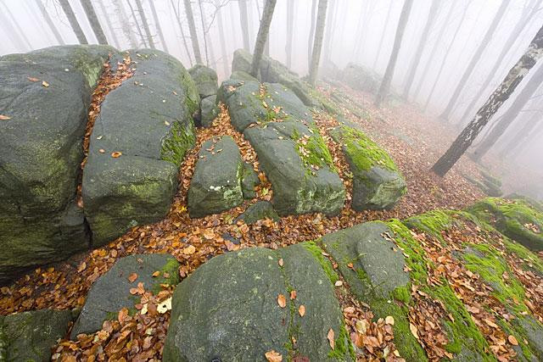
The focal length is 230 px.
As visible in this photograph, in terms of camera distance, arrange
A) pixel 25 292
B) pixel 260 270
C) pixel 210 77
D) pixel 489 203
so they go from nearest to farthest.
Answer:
1. pixel 260 270
2. pixel 25 292
3. pixel 489 203
4. pixel 210 77

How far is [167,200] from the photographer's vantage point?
17.0ft

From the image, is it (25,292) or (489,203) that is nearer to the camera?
(25,292)

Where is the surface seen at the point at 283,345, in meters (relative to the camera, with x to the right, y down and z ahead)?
(0.15, 1.95, 2.76)

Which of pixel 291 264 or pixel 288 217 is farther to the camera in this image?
pixel 288 217

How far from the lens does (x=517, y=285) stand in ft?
15.1

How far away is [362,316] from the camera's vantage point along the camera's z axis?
343 cm

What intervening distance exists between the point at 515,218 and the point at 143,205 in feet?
31.0

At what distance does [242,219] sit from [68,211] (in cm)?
343

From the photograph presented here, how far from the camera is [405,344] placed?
3.17 metres

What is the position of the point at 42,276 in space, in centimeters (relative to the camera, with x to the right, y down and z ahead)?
(-448, 188, 457)

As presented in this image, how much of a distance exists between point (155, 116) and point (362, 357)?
634cm

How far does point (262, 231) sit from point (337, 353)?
2802 mm

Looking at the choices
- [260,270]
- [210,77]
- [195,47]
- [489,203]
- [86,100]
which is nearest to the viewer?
[260,270]

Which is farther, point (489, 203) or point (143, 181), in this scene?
point (489, 203)

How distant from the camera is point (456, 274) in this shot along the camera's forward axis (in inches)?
172

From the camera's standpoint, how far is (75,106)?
16.7 feet

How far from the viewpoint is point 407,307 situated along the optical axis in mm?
3527

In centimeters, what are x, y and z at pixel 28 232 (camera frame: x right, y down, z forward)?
(-451, 96, 433)

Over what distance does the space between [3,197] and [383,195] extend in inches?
314

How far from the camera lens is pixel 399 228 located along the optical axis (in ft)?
15.6

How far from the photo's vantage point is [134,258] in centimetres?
420

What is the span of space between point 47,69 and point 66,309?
5.11 metres
